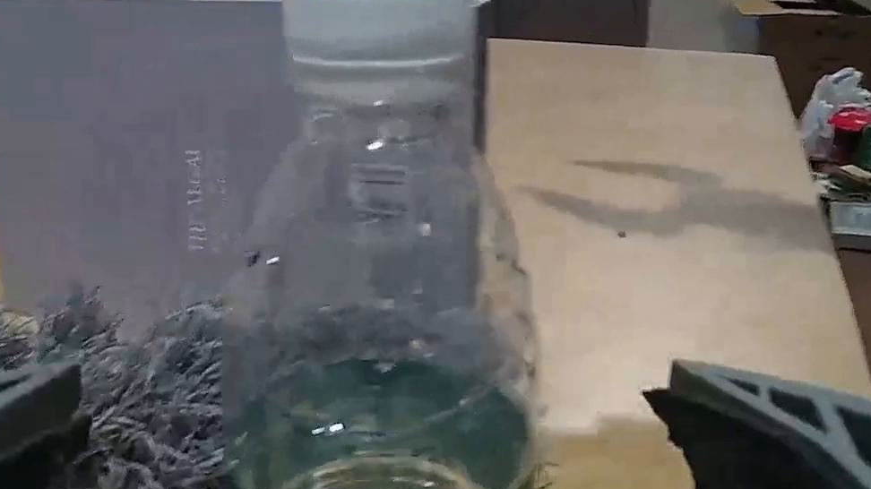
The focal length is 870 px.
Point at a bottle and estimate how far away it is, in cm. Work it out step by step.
Pixel: (380, 348)
Opposite edges: (228, 426), (531, 423)
Apparent size = √((531 − 228)² + (426 − 423)²) = 303 px
Real size ≈ 5.4 cm
Depth = focal length × real size / apparent size = 870 × 5.4 / 303 = 15.5 cm
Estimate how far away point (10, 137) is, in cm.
40.4
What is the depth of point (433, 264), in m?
0.145
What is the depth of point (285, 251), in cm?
14.9
